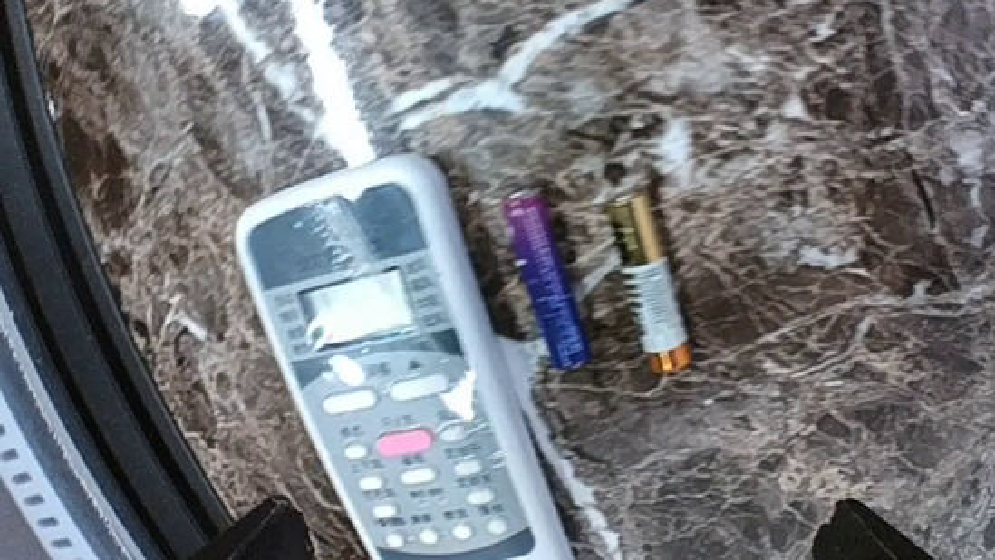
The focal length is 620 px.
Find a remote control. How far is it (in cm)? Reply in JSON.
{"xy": [359, 280], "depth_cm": 13.4}
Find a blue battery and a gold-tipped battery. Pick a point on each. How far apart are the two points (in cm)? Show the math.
Blue battery: pixel (530, 225), depth ≈ 13.8 cm
Gold-tipped battery: pixel (629, 212), depth ≈ 13.8 cm
Difference across the image ≈ 2.2 cm
Depth difference = 13.8 − 13.8 = 0.0 cm
Total distance = √(difference across the image² + depth difference²) = √(2.2² + 0.0²) = 2.2 cm
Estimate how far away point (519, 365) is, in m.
0.154
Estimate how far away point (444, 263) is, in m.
0.133
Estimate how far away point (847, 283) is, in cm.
14.7
